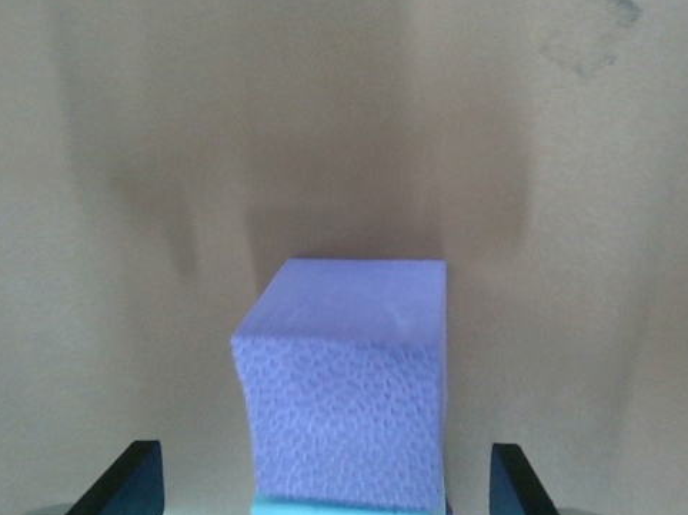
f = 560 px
**Question:** Report the depth value at the surface at x=0, y=403. In centimetres, please.
**Answer:** 26.8

**Question:** How far is the surface at x=628, y=432 from where the picture was taken, in centimetres?
**Answer:** 20.8

**Question:** distance from camera to the surface at x=413, y=368, in centimetres?
**Answer:** 15.0

**Question:** How far into the scene is the surface at x=664, y=432, counting from the camera, in centimetres?
**Answer:** 20.5

**Question:** Can you tell how far the surface at x=190, y=448 is from the camera, in centimetres?
**Answer:** 25.6

**Question:** What's the camera depth reading for the surface at x=613, y=170, in centimetres?
**Answer:** 17.6

**Question:** If you stretched a string from the surface at x=0, y=403 straight to the surface at x=664, y=432, how long would it be, in centimetres?
**Answer:** 29.5

**Question:** How far back from the lens is the surface at x=553, y=355, in centimetres?
**Answer:** 20.4

